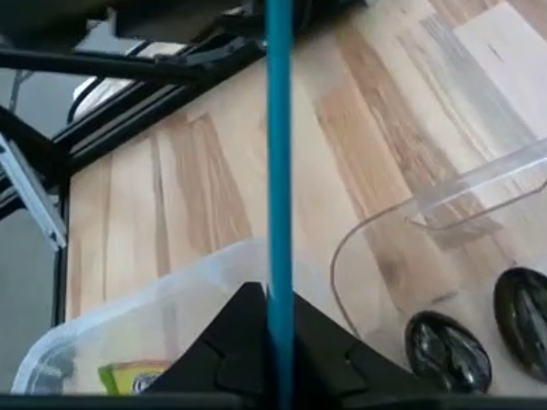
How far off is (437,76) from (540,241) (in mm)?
163

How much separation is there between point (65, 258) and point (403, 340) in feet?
1.271

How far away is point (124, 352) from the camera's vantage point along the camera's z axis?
26.0cm

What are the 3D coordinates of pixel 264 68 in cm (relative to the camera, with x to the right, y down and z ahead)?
(-1.2, -14.8, 50.5)

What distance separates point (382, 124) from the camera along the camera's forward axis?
40.1cm

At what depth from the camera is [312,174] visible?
40.9 centimetres

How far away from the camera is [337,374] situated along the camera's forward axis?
0.064 meters

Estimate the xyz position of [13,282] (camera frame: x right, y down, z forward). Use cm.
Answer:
(-117.8, 35.0, 193.5)

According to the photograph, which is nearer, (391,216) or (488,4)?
(391,216)

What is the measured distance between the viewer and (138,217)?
487mm

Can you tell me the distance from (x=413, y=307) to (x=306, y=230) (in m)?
0.107

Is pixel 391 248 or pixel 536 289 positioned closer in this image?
pixel 536 289

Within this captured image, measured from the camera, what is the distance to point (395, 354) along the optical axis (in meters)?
0.309

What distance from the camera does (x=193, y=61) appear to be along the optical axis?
50.8 cm

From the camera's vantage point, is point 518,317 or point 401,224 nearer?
point 518,317

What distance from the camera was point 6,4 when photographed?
7.5 centimetres

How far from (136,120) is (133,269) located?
196 millimetres

